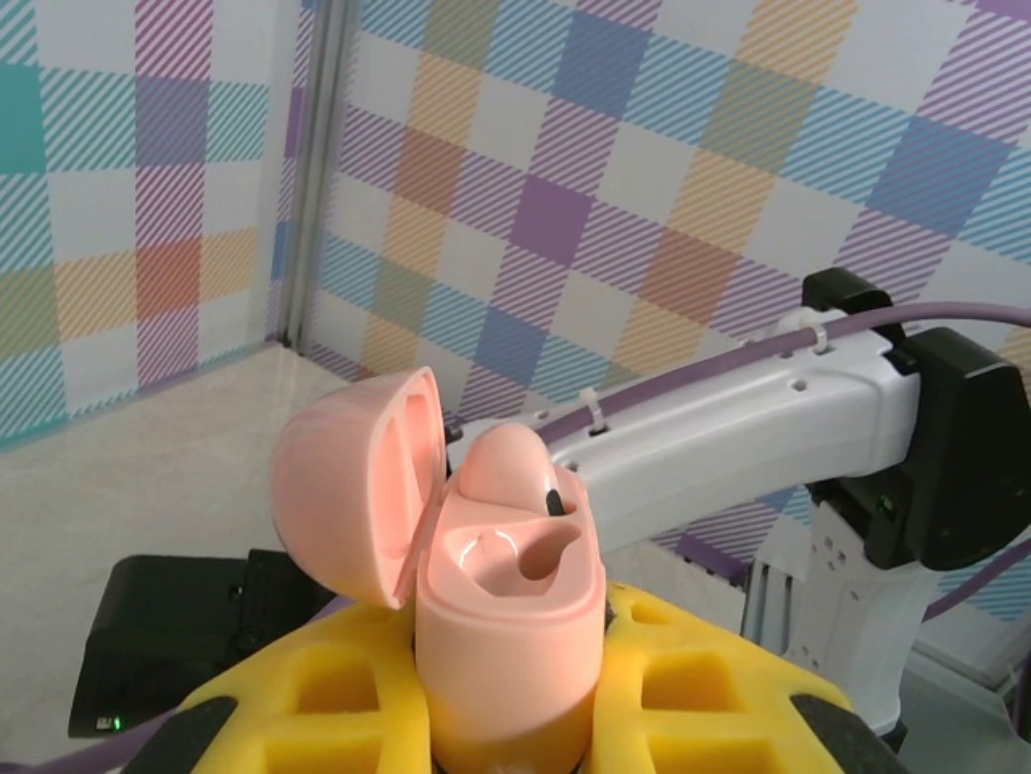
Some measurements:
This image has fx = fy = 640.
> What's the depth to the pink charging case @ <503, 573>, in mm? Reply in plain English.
Along the camera's viewing axis, the pink charging case @ <503, 573> is 78 mm out.
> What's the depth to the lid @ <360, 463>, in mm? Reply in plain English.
Along the camera's viewing axis, the lid @ <360, 463> is 72 mm out.
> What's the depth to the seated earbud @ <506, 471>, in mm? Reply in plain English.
Along the camera's viewing axis, the seated earbud @ <506, 471> is 88 mm out.
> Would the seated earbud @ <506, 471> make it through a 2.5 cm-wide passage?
Yes
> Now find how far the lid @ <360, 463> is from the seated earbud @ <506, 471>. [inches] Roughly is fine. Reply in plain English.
The actual distance between the seated earbud @ <506, 471> and the lid @ <360, 463> is close to 1 in.
